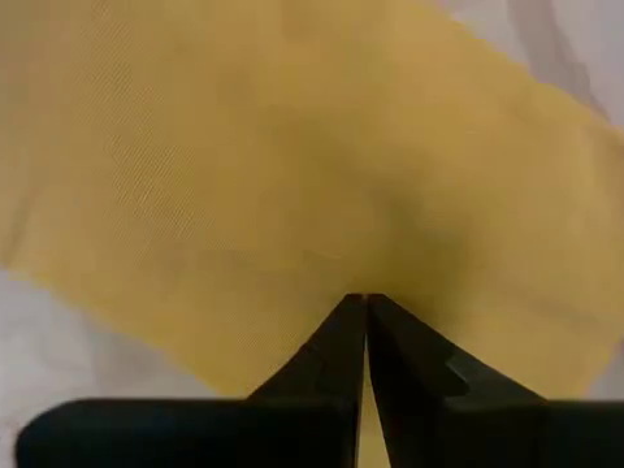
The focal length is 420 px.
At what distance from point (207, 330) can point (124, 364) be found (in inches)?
1.12

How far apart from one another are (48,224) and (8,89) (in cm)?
4.6

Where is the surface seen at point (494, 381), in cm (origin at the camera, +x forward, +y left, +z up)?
(6.2, -2.7, -2.2)

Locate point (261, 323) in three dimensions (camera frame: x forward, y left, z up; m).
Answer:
(0.127, 0.015, -0.027)

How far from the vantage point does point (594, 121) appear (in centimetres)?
12.3

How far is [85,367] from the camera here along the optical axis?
0.131 m

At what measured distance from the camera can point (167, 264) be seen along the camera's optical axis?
0.129 metres

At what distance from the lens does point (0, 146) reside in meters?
0.135

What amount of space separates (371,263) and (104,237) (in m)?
0.082

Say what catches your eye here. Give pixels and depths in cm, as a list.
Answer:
- yellow cloth (295, 183): 12.7 cm

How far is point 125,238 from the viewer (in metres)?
0.131

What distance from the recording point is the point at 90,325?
0.433ft

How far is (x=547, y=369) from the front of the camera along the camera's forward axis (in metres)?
0.119

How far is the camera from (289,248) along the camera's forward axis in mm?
127
